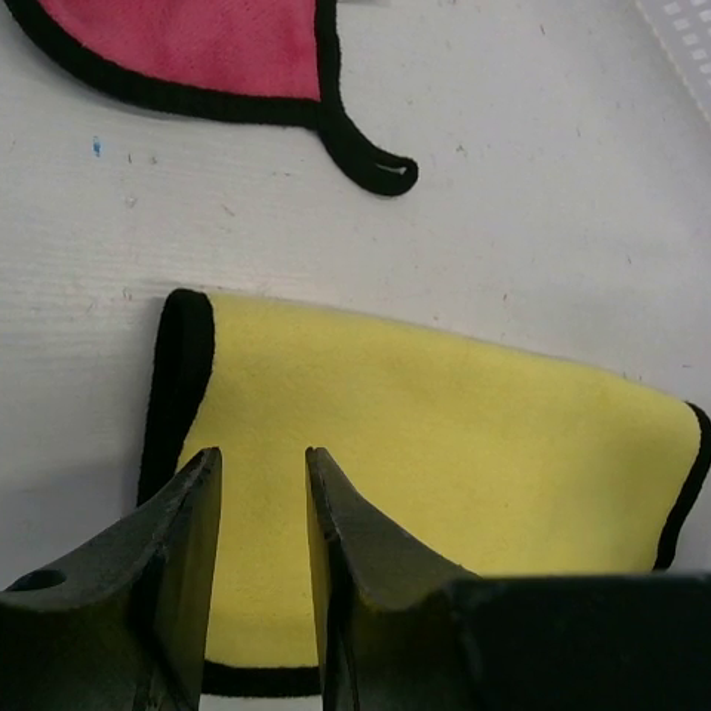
lateral delta fingertips to the yellow towel @ (522, 462)
I need it in metres.
Answer: right 0.113
Question for the scene: gripper goes 0.085m ahead in its facing direction — is the yellow towel @ (522, 462) still beyond it?
Answer: no
